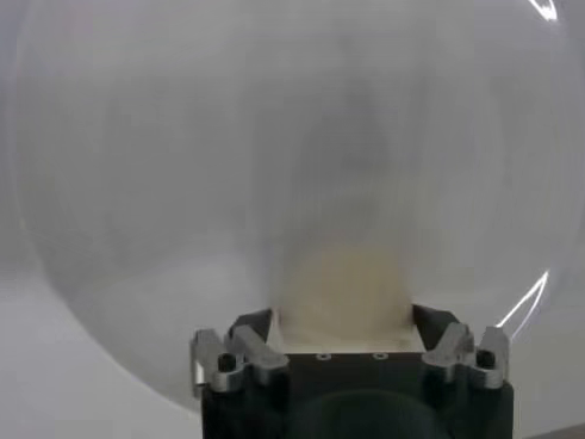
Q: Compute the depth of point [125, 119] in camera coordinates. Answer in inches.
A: 8.6 in
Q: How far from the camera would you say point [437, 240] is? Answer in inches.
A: 9.8 in
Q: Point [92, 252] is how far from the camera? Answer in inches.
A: 8.6 in
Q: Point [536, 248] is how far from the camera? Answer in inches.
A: 10.1 in
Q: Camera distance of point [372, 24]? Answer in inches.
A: 9.0 in
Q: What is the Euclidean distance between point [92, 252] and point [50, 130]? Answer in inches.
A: 2.5 in
